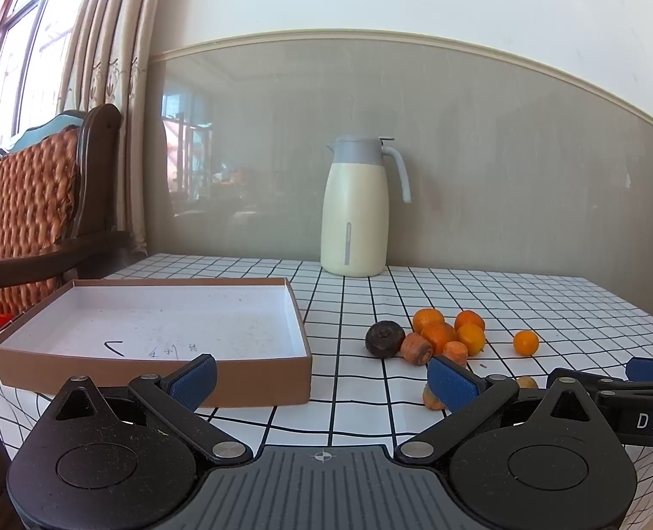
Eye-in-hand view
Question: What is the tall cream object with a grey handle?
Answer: A thermal jug

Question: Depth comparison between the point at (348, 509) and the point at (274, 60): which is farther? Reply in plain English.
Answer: The point at (274, 60) is the more distant one.

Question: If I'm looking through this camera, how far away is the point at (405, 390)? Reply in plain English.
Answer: 26.3 centimetres or so.

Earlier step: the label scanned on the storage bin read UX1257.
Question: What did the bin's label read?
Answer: UX1257

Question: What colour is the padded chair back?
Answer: The padded chair back is orange-brown.

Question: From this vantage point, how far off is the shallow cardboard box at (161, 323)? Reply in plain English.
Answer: 35.4 centimetres or so.

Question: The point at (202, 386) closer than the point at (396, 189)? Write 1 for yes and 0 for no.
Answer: 1

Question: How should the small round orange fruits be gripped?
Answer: Gently, to avoid bruising them

